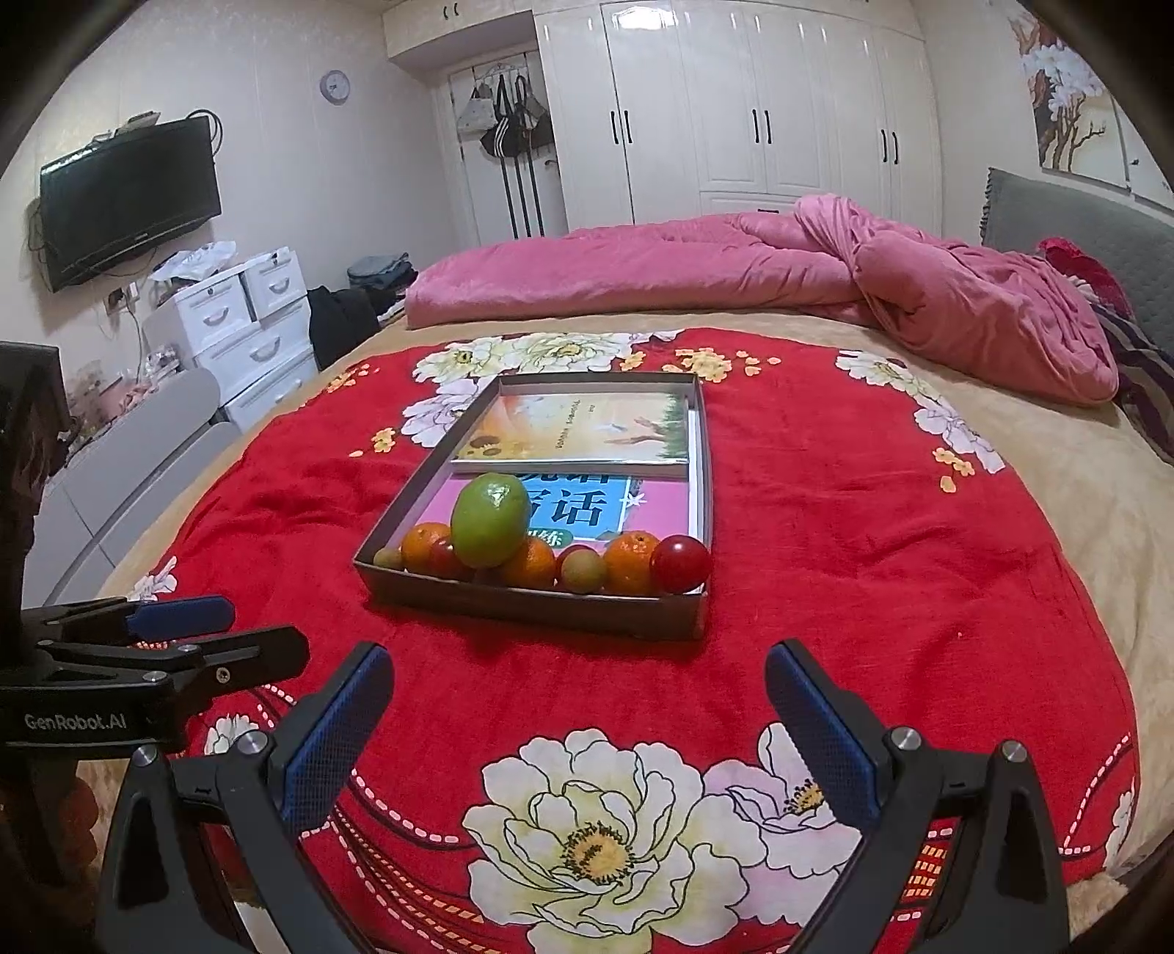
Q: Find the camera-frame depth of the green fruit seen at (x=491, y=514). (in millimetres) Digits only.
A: 232
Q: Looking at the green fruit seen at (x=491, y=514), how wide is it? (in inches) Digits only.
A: 1.7
